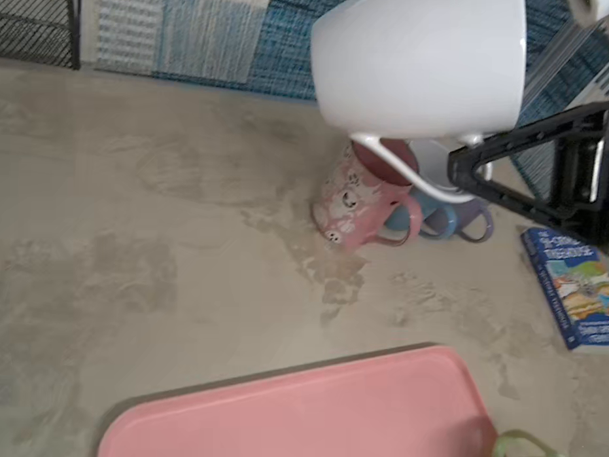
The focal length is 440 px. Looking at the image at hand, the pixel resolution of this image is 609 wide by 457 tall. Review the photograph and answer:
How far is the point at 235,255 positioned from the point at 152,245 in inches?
3.24

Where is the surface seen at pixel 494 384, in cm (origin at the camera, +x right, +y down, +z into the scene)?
(23.2, 17.8, 51.2)

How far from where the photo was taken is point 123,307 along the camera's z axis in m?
0.40

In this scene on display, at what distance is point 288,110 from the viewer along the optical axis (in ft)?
2.17

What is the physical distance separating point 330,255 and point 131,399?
0.26 m

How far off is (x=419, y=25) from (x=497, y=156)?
0.07 metres

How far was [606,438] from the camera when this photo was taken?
1.733ft

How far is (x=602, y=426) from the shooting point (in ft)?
1.77

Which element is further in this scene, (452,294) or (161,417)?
(452,294)

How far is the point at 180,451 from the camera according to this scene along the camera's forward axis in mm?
350

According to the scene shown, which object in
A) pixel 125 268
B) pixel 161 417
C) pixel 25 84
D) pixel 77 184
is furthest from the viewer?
pixel 25 84

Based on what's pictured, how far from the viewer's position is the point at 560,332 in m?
0.61

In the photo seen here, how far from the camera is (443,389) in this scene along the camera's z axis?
18.68 inches

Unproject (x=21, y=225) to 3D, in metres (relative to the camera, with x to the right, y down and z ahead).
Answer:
(-0.248, -0.001, 0.414)

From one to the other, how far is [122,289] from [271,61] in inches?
15.41

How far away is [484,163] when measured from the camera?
230 millimetres

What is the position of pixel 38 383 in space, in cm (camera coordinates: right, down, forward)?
(-19.9, 11.0, 34.7)

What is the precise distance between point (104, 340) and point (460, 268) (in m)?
0.45

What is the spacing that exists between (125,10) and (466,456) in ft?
1.99

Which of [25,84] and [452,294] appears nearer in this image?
[25,84]

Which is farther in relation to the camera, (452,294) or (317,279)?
(452,294)

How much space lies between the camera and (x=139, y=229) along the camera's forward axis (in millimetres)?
455

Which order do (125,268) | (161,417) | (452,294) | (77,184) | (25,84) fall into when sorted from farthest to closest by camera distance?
1. (452,294)
2. (25,84)
3. (77,184)
4. (125,268)
5. (161,417)
